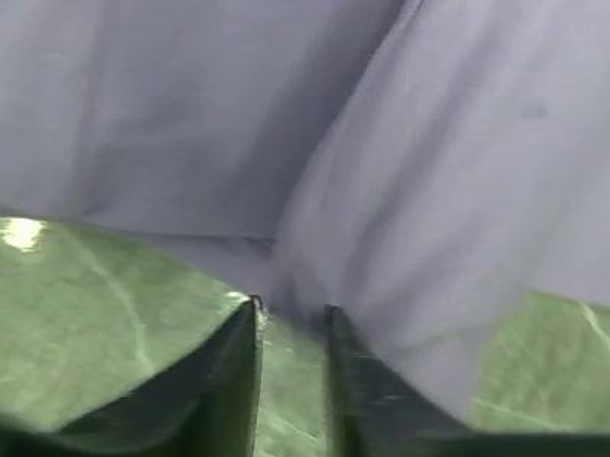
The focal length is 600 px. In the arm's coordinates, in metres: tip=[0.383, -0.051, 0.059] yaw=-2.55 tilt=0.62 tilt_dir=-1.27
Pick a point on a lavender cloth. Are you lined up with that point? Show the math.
Lavender cloth: at (412, 101)
Spot straight below the gripper: (268, 258)
Offset right in the image ≈ 0.045 m
Offset up in the image ≈ 0.049 m
Image right, in the arm's axes = (cos(yaw), sin(yaw)) = (cos(-2.55), sin(-2.55)) = (-0.830, -0.558)
Image up, in the arm's axes = (-sin(yaw), cos(yaw)) = (0.558, -0.830)
Move = offset right × image right + offset up × image up = 0.045 × (-0.830, -0.558) + 0.049 × (0.558, -0.830) = (-0.010, -0.066) m
Target = tip + move = (0.383, -0.051) + (-0.010, -0.066) = (0.373, -0.117) m
Distance to move = √((-0.010)² + (-0.066)²) = 0.067 m
Lined up (within 0.02 m)? 0.067 ≥ 0.02, so no
